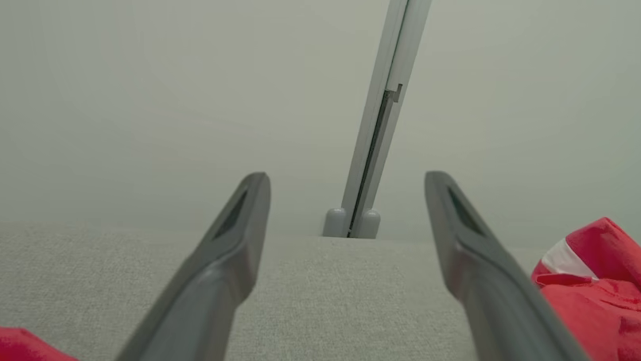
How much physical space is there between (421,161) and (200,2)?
0.484m

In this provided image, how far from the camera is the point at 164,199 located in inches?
28.63

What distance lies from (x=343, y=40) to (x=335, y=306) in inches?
18.23

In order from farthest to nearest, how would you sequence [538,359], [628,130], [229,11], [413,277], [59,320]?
[628,130] > [229,11] > [413,277] > [59,320] > [538,359]

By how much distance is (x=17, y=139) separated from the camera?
2.103 feet

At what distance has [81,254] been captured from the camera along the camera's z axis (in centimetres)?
36.2

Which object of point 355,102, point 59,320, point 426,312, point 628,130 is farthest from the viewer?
point 628,130

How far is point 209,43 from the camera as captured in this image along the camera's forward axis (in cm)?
61.9

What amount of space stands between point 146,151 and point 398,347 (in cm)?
54.7

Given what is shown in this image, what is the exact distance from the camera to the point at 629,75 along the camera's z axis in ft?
2.443

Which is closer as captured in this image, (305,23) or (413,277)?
(413,277)

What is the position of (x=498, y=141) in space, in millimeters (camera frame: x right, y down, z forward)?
(369, -79, 774)

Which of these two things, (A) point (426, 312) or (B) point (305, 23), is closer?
(A) point (426, 312)

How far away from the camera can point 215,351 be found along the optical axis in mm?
74

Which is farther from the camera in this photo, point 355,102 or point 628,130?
point 628,130

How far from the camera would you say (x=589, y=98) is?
2.485ft

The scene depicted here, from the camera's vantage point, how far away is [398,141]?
746 mm

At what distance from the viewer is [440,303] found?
364 millimetres

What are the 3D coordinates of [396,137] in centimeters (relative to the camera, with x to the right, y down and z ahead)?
(14.8, -8.2, 74.2)

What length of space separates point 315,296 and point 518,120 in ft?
2.039

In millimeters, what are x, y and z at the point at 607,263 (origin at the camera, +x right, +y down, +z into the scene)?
(269, 79, 342)

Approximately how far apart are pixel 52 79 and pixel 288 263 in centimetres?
49.3

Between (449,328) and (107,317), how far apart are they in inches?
10.49
